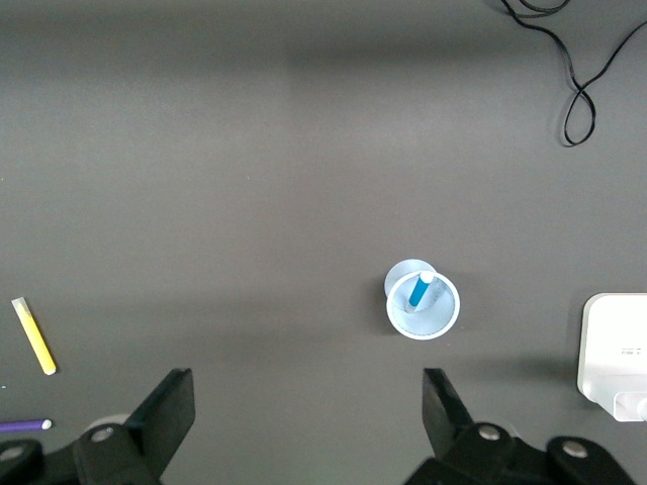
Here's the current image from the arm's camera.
- depth of the point at (614, 285)
- 0.564 m
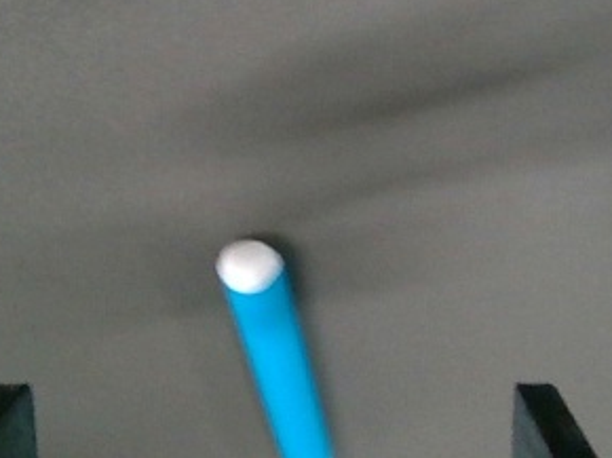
- depth of the point at (155, 102)
- 0.176 m
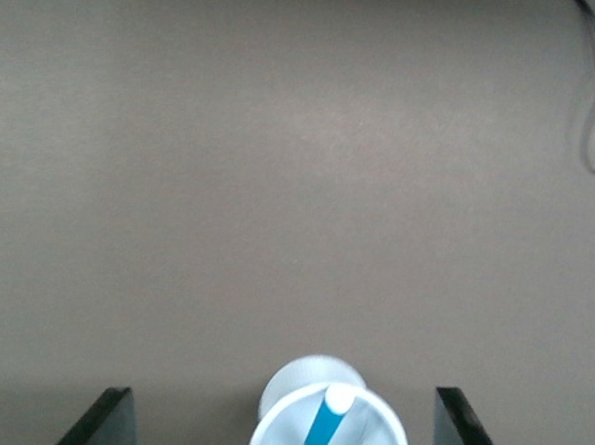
- depth of the point at (53, 270)
- 0.366 m
